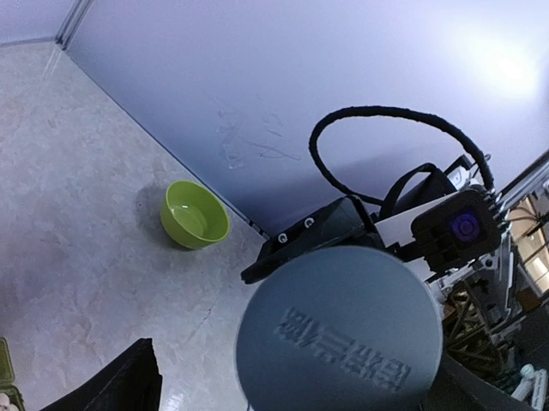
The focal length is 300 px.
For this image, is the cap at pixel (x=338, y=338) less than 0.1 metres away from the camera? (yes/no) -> Yes.
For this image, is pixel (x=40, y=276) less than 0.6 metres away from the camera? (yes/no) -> Yes.
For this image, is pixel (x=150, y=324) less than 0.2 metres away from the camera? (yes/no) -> No.
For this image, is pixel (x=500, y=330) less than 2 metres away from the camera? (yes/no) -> No.
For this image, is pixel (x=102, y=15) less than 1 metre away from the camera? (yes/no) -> Yes.
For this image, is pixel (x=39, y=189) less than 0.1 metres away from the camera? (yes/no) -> No.
